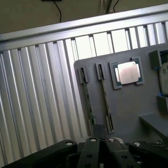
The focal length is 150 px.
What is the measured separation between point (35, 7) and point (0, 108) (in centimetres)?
112.5

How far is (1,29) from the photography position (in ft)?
3.999

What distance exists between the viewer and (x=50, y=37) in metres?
0.323

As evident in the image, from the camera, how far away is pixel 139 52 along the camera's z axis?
310 millimetres

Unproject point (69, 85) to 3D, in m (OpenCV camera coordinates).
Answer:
(-0.031, 0.005, 0.323)

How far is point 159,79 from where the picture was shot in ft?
1.017

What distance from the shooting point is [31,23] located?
3.961ft

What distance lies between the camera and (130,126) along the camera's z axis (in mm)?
313

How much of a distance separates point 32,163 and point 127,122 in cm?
26.5

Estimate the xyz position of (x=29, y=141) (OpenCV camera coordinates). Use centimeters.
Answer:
(-12.2, 12.9, 32.7)

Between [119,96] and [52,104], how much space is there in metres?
0.148

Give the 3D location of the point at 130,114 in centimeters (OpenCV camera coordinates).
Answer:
(9.9, 6.5, 31.2)

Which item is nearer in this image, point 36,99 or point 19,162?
point 19,162

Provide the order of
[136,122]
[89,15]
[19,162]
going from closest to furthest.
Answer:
[19,162], [136,122], [89,15]

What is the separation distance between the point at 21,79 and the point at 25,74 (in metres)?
0.013

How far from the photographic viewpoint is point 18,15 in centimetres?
121.1

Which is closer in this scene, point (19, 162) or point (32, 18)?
point (19, 162)

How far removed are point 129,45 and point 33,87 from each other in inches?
9.10

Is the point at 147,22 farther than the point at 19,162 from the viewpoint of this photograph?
Yes

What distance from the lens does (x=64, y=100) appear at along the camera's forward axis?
32.6 cm

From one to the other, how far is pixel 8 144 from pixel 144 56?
0.357 metres

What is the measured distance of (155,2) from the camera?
45.09 inches

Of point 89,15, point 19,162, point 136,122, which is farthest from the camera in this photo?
point 89,15
